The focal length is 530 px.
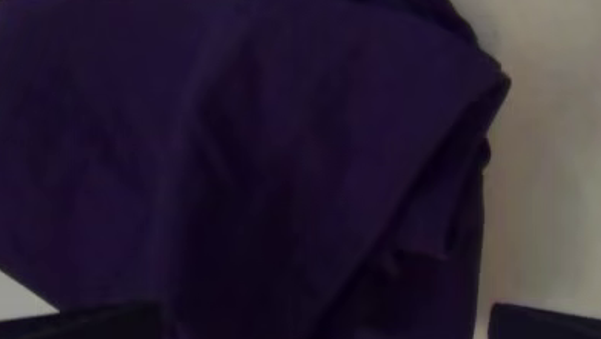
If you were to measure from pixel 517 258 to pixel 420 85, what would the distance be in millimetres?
138

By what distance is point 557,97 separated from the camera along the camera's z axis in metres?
0.241

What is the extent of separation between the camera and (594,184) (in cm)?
23.8

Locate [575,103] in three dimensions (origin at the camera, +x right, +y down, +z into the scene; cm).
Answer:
(13.8, -3.4, 23.9)

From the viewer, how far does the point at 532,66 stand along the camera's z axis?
244mm

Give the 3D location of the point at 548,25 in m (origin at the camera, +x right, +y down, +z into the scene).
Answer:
(0.125, -0.075, 0.241)

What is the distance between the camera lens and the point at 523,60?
24.5 cm

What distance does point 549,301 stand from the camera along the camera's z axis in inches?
9.61

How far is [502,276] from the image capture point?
0.820 feet

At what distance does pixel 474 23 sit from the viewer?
25.0 cm

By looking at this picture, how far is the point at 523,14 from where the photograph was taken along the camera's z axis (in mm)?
244

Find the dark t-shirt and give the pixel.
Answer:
(239, 137)

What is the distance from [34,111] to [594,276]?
313 millimetres
